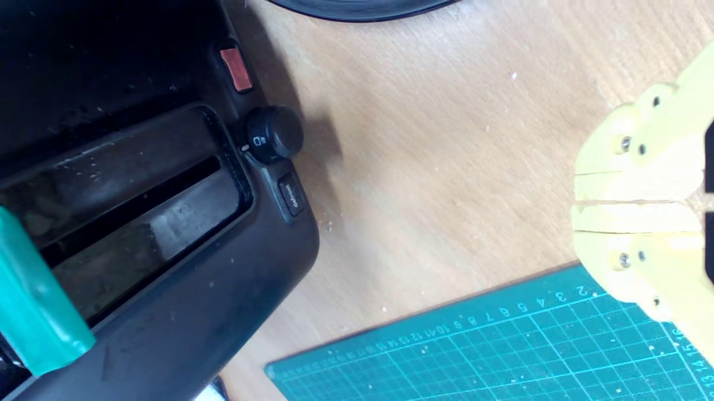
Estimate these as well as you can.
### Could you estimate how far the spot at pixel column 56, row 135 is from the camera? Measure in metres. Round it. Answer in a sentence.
The camera sees the spot at pixel column 56, row 135 at a depth of 0.17m.

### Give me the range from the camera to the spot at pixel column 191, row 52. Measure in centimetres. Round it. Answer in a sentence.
The camera is separated from the spot at pixel column 191, row 52 by 24cm.

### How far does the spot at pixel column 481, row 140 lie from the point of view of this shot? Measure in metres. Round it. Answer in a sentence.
The spot at pixel column 481, row 140 lies at roughly 0.27m from the camera.

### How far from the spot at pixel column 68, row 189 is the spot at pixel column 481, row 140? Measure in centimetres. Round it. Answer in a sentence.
Taking depth into account, the spot at pixel column 481, row 140 and the spot at pixel column 68, row 189 are 23cm apart.

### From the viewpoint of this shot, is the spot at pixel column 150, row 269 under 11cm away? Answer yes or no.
No

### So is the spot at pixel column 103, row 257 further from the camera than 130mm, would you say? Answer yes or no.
Yes

